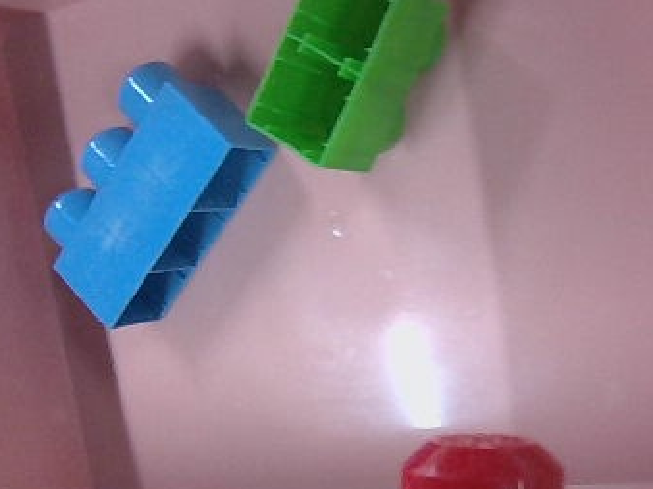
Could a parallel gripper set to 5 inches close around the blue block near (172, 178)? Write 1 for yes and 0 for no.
1
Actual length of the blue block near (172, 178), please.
It's 3.9 inches long.
